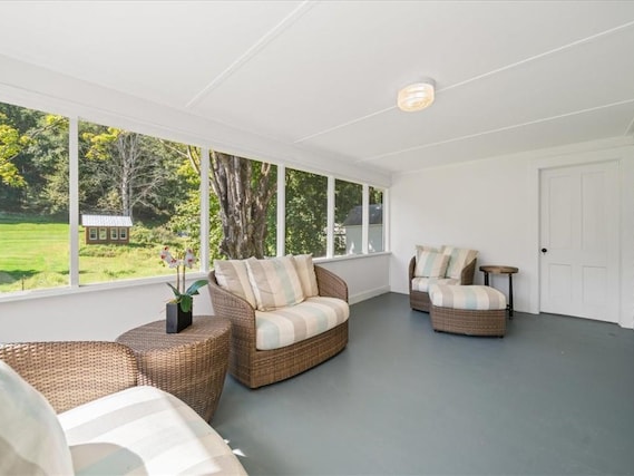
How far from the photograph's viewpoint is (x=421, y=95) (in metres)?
2.13

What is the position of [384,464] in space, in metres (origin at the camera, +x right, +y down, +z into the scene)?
(0.35, 1.15, 1.45)

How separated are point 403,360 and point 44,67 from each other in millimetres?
3598

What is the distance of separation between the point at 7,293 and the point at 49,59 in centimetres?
161

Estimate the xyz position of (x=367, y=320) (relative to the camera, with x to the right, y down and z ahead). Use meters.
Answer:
(0.67, 1.09, 3.77)

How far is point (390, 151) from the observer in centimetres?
397

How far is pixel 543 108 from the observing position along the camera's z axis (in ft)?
8.35

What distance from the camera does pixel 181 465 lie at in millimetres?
895

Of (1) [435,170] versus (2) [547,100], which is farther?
(1) [435,170]

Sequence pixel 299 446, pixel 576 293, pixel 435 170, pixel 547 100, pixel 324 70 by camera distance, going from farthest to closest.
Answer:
1. pixel 435 170
2. pixel 576 293
3. pixel 547 100
4. pixel 324 70
5. pixel 299 446

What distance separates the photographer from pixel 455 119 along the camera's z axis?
111 inches

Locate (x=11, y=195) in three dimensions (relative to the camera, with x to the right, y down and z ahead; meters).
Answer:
(-2.12, -0.29, 2.10)

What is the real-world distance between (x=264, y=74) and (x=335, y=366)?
2.40 m

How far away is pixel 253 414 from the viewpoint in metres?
1.89

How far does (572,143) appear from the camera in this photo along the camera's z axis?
11.6 ft

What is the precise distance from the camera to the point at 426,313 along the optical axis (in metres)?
4.03

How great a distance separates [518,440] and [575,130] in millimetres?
3306

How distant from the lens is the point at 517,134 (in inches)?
127

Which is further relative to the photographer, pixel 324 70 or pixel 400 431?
pixel 324 70

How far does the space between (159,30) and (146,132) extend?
3.77ft

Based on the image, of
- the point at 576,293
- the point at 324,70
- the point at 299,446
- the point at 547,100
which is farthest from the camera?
the point at 576,293

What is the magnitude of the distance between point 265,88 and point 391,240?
3.91 metres
